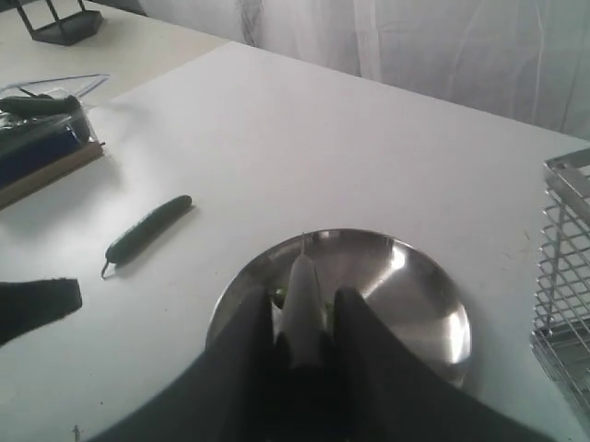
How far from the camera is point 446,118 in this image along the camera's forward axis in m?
0.74

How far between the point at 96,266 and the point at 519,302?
0.52m

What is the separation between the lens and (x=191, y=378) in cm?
7.1

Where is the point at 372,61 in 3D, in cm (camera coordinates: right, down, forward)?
(17.3, -31.0, 100.3)

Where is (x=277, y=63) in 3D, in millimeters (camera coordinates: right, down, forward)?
(-40, -324, 1059)

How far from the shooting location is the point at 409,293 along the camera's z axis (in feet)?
1.60

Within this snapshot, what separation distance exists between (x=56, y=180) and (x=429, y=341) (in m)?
0.70

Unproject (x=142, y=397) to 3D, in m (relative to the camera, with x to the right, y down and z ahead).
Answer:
(-0.150, 0.194, 0.454)

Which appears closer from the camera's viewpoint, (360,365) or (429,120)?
(360,365)

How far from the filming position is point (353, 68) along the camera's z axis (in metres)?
1.06

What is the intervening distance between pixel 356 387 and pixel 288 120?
78.9 centimetres

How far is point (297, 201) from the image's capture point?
0.65 meters

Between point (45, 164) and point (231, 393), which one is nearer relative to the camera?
point (231, 393)

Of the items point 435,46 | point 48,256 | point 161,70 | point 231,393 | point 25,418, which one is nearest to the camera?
point 231,393

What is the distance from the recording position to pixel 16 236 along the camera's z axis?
0.71 metres

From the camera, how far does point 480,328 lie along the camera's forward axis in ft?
1.47

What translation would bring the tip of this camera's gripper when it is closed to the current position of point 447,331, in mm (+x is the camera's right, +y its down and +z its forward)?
(150, 95, 325)

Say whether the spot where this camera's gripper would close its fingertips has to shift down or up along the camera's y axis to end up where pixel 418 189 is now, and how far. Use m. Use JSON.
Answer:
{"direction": "up", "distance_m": 0.050}

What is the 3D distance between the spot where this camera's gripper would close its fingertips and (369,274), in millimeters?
409

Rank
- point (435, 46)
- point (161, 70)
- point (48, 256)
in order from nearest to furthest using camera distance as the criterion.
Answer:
point (48, 256) < point (435, 46) < point (161, 70)

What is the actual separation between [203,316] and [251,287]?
0.205ft

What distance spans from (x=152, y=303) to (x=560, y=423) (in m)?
0.43

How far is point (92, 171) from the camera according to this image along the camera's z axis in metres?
0.82

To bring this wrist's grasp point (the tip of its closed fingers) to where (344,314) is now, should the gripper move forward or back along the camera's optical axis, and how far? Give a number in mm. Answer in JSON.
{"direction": "back", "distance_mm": 26}

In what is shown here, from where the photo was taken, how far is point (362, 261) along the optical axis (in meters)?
0.53

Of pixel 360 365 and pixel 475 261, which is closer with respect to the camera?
pixel 360 365

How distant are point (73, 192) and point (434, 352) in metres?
0.64
